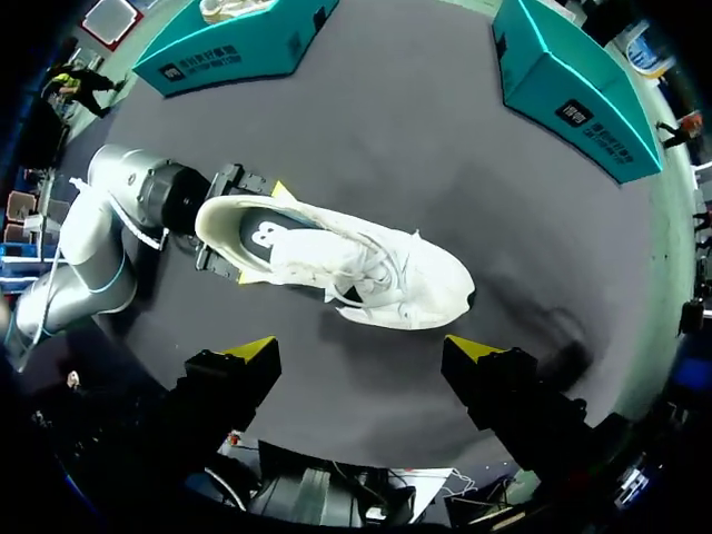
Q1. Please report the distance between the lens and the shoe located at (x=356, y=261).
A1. 0.184 m

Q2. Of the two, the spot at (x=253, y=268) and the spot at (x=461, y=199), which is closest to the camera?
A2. the spot at (x=253, y=268)

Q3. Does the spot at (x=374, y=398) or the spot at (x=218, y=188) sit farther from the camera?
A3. the spot at (x=374, y=398)

